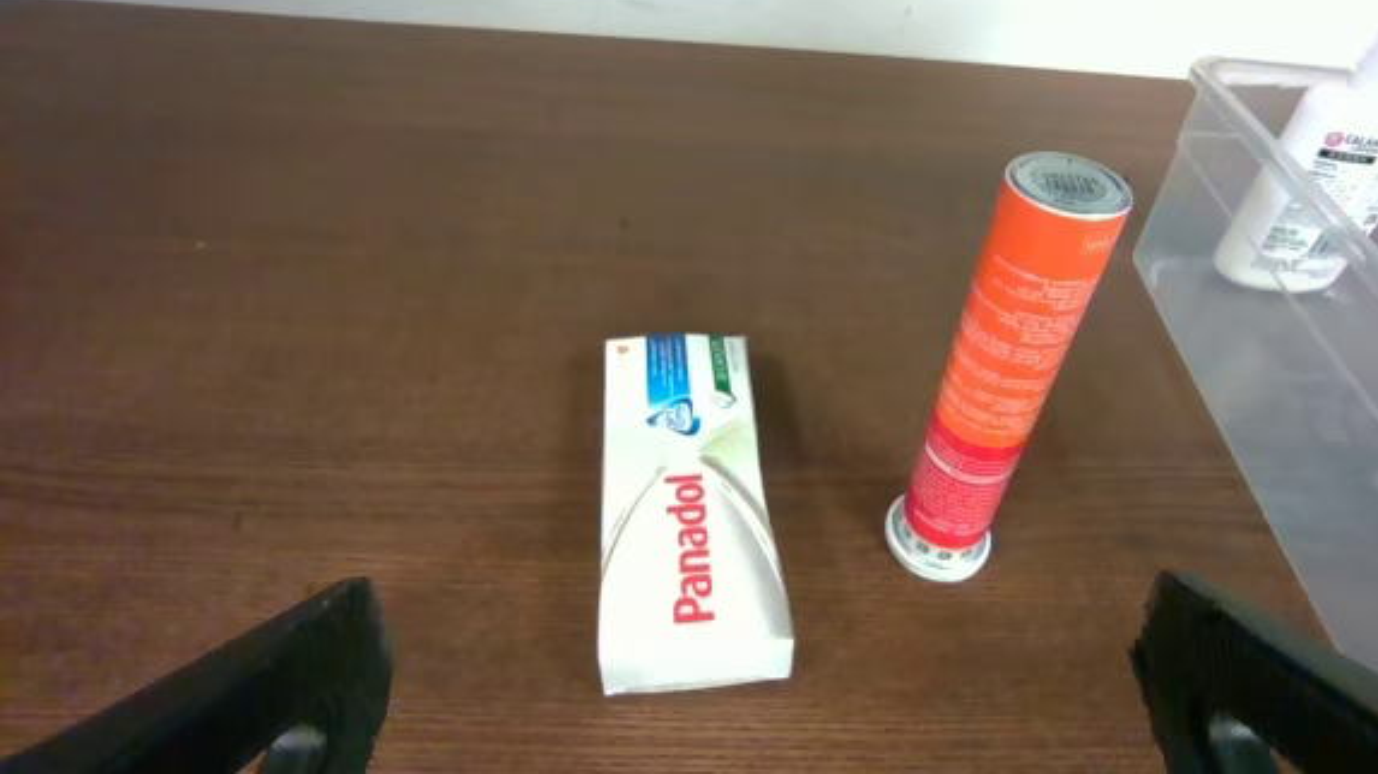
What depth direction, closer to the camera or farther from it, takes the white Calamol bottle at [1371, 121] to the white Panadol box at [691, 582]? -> Closer.
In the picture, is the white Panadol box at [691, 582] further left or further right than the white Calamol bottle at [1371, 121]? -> Left.
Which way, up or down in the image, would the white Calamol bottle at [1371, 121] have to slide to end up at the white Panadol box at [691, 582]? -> Down.
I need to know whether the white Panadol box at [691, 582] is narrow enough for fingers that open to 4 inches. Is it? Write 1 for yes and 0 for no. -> 1
